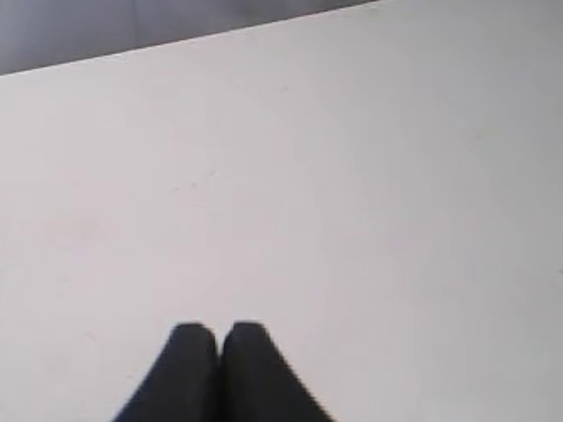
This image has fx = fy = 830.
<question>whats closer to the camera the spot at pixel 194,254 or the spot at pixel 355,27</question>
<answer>spot at pixel 194,254</answer>
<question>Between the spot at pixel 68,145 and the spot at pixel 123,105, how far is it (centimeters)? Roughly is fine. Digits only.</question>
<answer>6</answer>
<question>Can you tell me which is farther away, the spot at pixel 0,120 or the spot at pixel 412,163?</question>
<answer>spot at pixel 0,120</answer>
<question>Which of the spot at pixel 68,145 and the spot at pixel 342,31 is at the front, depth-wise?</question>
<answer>spot at pixel 68,145</answer>
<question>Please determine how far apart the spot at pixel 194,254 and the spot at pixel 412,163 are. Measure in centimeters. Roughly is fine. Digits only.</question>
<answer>14</answer>
